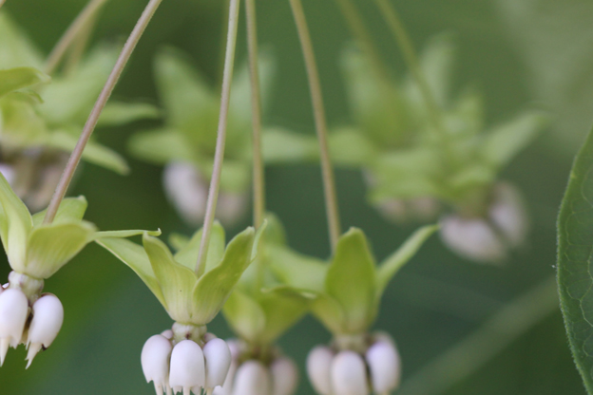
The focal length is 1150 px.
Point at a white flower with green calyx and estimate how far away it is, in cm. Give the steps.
Position in the image: (29, 267)
Endpoints: (1, 364), (41, 212)
Span in pixels = √((41 − 1)² + (364 − 212)²) = 157 px
Actual span ≈ 1.3 cm
Distance from the camera = focal length × actual span / span in pixels = 1150 × 1.3 / 157 = 9.5 cm
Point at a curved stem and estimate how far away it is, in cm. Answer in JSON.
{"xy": [253, 89], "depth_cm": 10.1}
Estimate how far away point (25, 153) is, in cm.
12.0
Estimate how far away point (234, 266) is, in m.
0.095
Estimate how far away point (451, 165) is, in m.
0.128
